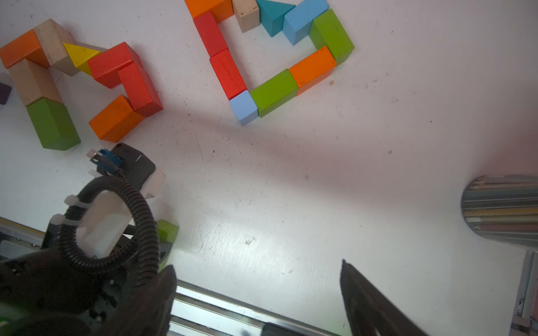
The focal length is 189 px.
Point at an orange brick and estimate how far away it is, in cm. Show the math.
Position in the image: (115, 118)
Opposite edges: (97, 136), (132, 107)
Span in the image = √((132 − 97)² + (136 − 107)²) = 45 px
Physical span ≈ 6.1 cm
Depth = focal length × physical span / span in the image = 189 × 6.1 / 45 = 25.6 cm
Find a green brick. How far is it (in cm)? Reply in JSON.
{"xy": [52, 125], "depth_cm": 26.3}
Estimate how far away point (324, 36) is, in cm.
26.1
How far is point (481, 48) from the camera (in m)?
0.287
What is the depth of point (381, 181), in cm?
27.6
